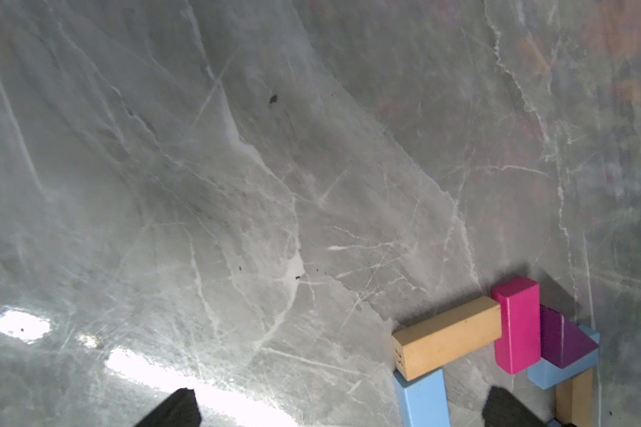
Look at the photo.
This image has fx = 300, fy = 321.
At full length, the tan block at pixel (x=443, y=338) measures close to 0.078 meters.
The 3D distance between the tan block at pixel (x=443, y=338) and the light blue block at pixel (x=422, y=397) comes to 0.039 meters.
